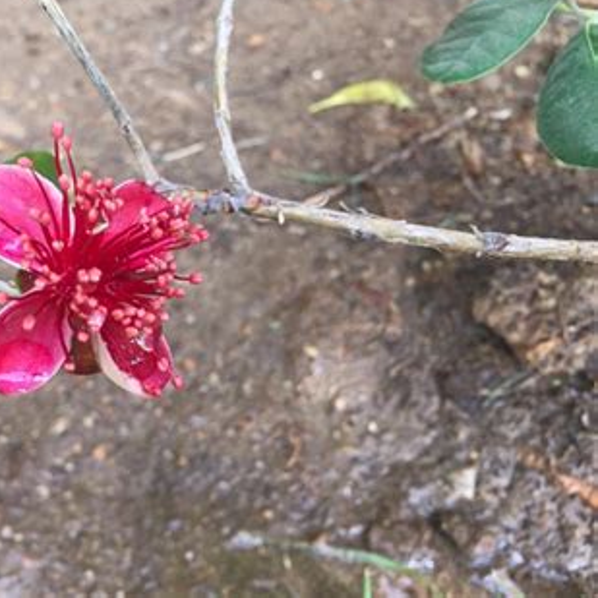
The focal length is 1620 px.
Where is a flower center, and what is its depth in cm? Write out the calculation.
Pixel: (107, 250)
Endpoints: (26, 159), (165, 320)
Size in pixels = sqrt((165 - 26)^2 + (320 - 159)^2) = 213 px
True size: about 3.4 cm
Depth = focal length * true size / size in pixels = 1620 * 3.4 / 213 = 25.9 cm
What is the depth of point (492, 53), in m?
0.297
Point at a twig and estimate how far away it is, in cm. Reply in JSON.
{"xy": [86, 60], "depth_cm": 27.0}
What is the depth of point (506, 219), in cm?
36.6
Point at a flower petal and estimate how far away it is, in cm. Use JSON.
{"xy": [12, 209], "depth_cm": 26.4}
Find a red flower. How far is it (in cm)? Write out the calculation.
Pixel: (80, 275)
Endpoints: (55, 124), (120, 386)
Size in pixels = sqrt((120 - 55)^2 + (386 - 124)^2) = 270 px
True size: about 4.3 cm
Depth = focal length * true size / size in pixels = 1620 * 4.3 / 270 = 25.8 cm
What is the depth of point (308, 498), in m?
0.341
